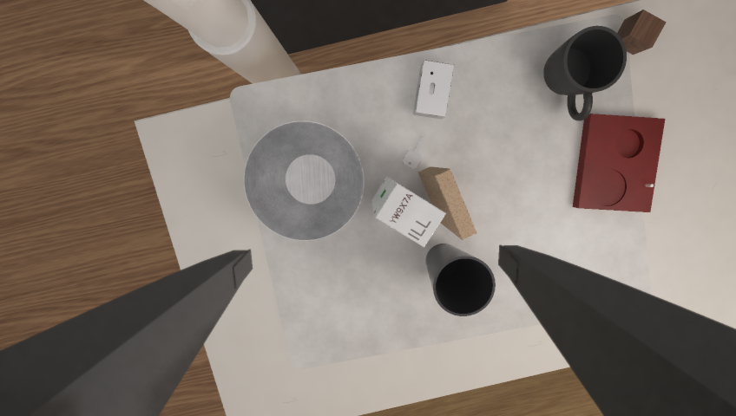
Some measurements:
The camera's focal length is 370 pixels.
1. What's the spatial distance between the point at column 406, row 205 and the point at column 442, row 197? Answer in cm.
6.2 cm
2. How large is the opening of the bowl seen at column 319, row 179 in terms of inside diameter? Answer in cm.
14.8 cm
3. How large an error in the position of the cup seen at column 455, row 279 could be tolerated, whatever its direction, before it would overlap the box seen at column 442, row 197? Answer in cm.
2.1 cm
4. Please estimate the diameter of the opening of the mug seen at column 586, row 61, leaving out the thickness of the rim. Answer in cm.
6.9 cm
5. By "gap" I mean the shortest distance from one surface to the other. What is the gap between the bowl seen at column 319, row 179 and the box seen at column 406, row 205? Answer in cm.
1.6 cm
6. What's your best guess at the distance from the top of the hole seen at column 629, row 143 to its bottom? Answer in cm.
0.8 cm
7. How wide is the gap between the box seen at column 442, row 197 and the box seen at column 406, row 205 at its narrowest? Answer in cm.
0.9 cm
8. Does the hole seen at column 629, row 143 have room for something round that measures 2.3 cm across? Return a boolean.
true
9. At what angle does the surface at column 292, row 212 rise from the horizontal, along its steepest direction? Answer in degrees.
49 deg
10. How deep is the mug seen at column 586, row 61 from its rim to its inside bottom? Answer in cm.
5.7 cm
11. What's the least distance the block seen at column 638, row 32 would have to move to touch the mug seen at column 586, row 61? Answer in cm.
3.5 cm
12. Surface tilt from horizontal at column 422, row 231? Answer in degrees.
0 deg
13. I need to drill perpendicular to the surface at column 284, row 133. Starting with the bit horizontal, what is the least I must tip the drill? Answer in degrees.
28 deg
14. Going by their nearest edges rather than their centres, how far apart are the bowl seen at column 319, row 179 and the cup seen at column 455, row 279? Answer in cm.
11.8 cm
